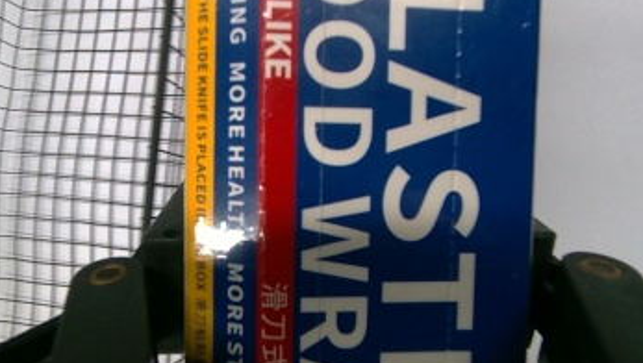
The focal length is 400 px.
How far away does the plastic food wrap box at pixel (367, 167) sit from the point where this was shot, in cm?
About 5.4 centimeters.
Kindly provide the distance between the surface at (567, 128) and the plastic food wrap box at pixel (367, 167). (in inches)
About 7.3 inches.
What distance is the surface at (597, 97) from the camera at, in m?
About 0.198 meters.
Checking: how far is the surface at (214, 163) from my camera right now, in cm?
About 5.3 centimeters.
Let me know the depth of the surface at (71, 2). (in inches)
About 9.5 inches.
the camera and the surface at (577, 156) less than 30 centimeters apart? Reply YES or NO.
YES.
